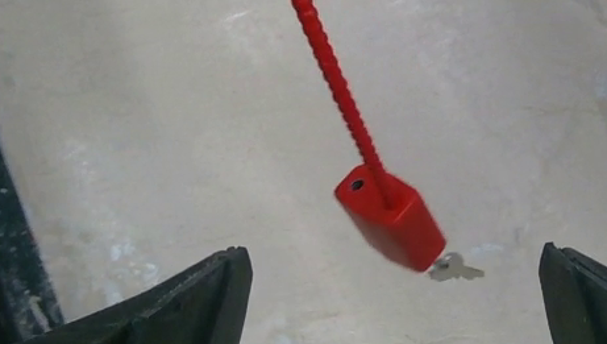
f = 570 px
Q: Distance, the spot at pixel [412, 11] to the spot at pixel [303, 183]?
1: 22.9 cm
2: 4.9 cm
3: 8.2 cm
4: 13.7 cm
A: 4
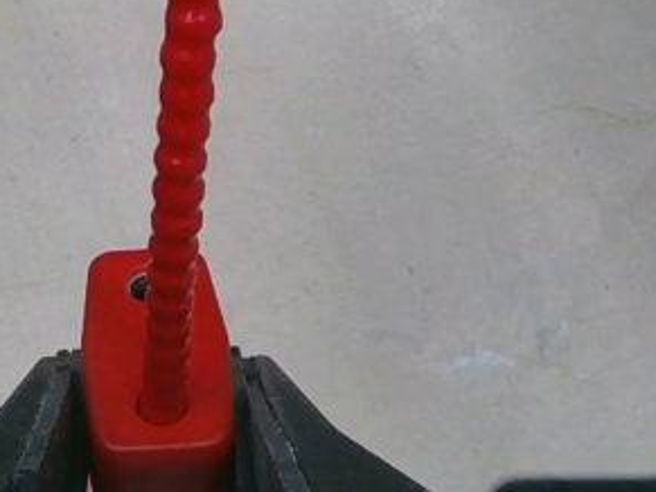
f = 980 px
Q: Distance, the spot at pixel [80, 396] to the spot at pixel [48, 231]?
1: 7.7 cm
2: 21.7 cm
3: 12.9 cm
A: 2
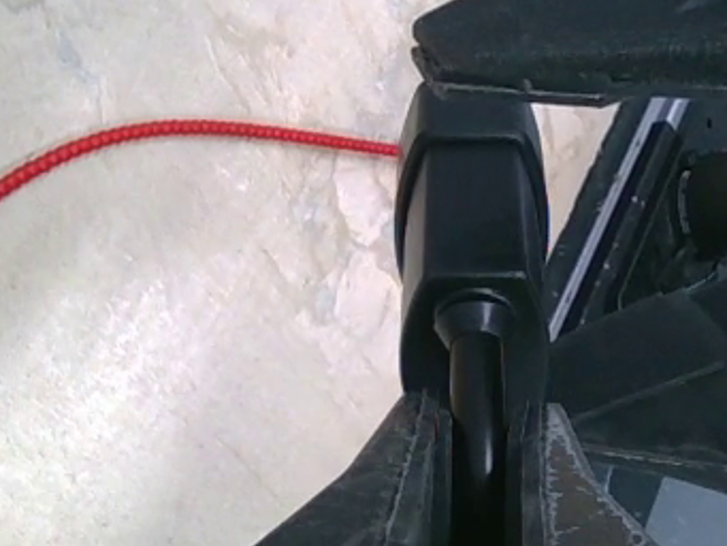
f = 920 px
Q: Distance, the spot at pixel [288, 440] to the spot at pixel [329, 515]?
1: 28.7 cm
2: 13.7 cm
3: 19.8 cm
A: 1
